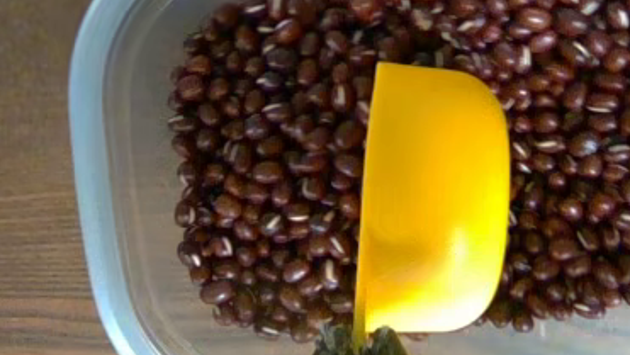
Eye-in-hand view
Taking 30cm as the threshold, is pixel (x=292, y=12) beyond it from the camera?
no
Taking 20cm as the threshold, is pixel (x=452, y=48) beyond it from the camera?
no
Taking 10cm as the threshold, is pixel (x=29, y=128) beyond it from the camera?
yes
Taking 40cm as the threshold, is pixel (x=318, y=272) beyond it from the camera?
no
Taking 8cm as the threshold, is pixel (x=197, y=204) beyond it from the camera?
yes
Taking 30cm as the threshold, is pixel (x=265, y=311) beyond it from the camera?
no
